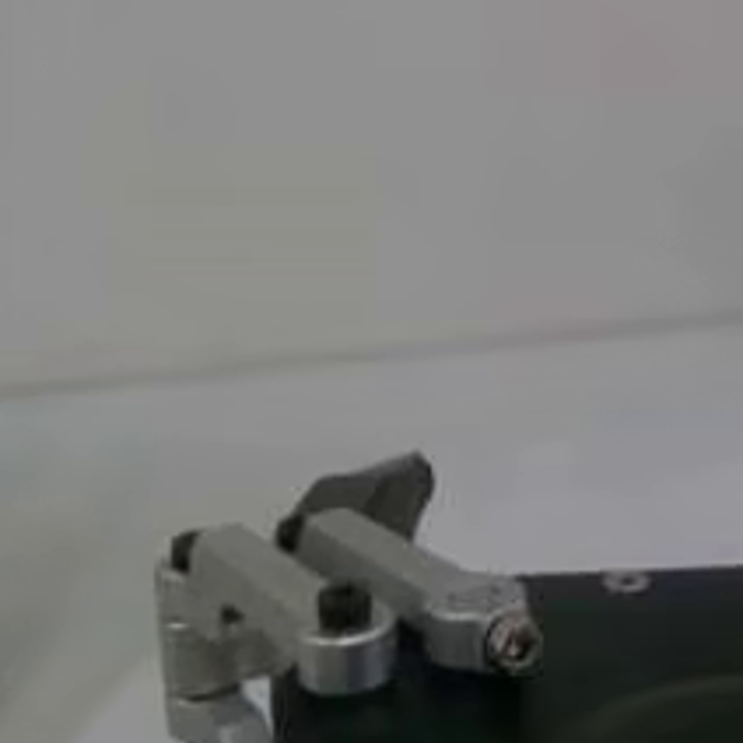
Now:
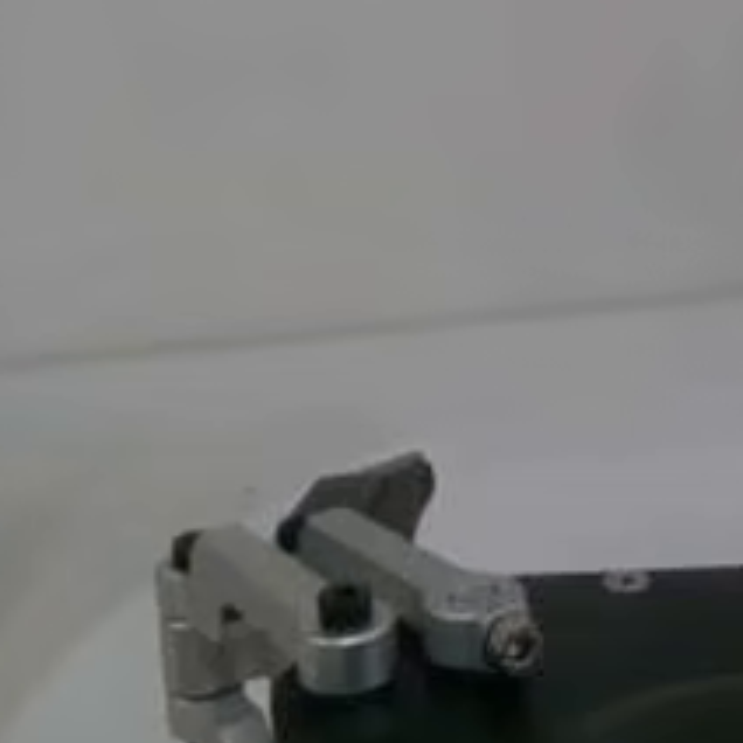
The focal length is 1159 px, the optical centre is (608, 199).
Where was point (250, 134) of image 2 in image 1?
[275, 161]
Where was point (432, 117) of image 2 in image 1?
[456, 143]
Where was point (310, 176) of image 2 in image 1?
[334, 203]
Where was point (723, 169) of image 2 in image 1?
out of view
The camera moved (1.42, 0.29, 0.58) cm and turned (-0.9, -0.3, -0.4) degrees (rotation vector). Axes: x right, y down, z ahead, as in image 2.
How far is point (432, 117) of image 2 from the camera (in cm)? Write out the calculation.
In image 1: (456, 143)
Lens distortion: small
Without the rotation = (456, 143) rotated by (0.9, 0.3, 0.4) degrees = (462, 124)
Shift in x = 462 - 432 = 30 px
Pixels from centre = 462 - 608 = -146 px
Depth = (focal length * move right - pixels from centre * move ahead) / shift = (1159 * 1.42 - (-146) * 0.58) / 30 = (1645.78 - (-84.68)) / 30 = 1730.46 / 30 = 57.7 cm
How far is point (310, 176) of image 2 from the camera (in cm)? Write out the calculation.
In image 1: (334, 203)
Lens distortion: small
Without the rotation = (334, 203) rotated by (0.9, 0.3, 0.4) degrees = (340, 183)
Shift in x = 340 - 310 = 30 px
Pixels from centre = 340 - 608 = -268 px
Depth = (focal length * move right - pixels from centre * move ahead) / shift = (1159 * 1.42 - (-268) * 0.58) / 30 = (1645.78 - (-155.44)) / 30 = 1801.22 / 30 = 60.0 cm
